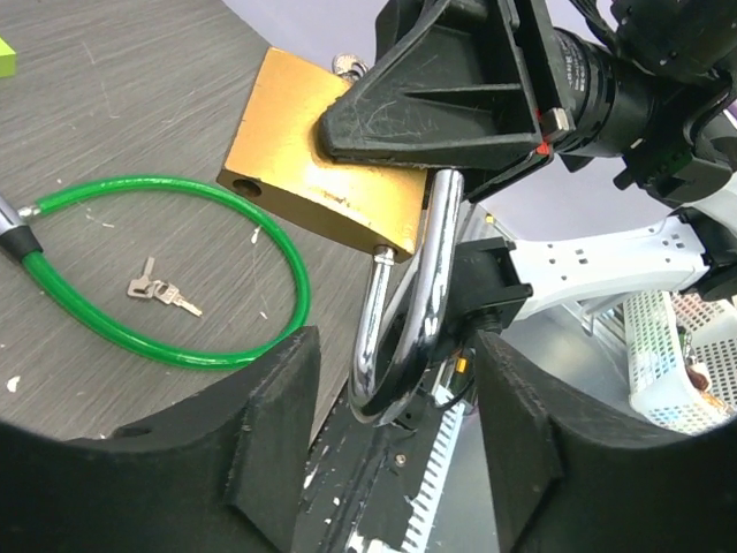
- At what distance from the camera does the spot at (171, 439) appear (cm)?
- Around 6.8 centimeters.
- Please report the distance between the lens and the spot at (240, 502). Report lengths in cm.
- Around 7.5 centimeters.
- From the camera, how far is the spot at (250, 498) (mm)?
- Around 81 millimeters.
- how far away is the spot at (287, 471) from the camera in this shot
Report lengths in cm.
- Around 10.5 centimeters.
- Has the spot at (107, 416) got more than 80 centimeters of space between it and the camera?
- No.
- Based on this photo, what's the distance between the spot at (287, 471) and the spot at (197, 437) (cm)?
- Around 4.0 centimeters.
